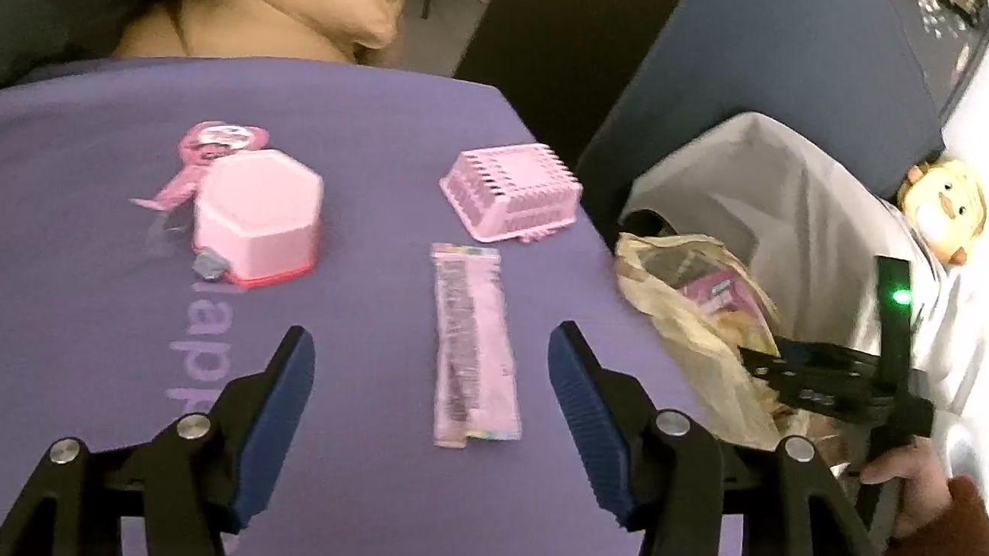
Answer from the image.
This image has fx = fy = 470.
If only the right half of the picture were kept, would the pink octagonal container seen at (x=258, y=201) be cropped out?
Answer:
yes
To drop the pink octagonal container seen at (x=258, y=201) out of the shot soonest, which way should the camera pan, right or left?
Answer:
right
